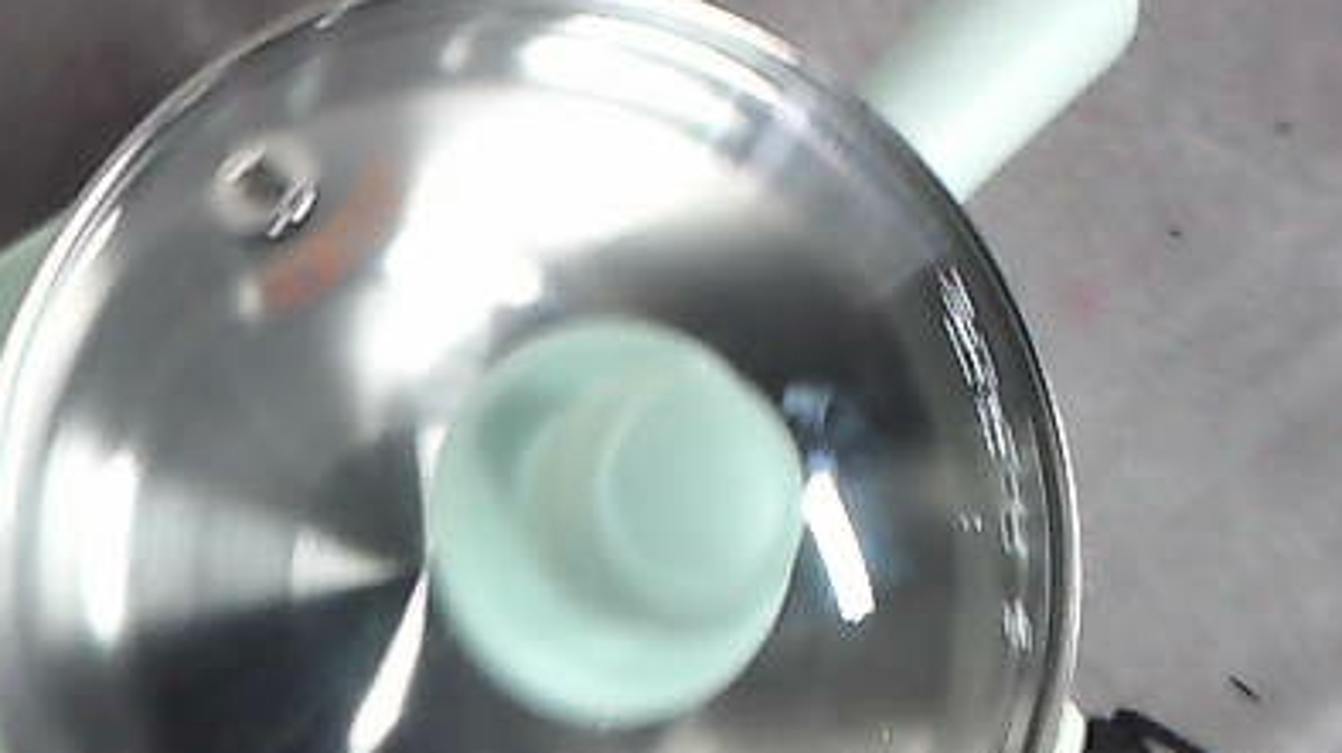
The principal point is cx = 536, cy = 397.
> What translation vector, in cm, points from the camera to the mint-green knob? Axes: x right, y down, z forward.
[0.9, 1.1, 17.2]
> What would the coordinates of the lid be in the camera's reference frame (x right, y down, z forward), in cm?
[-0.2, 1.2, 18.5]
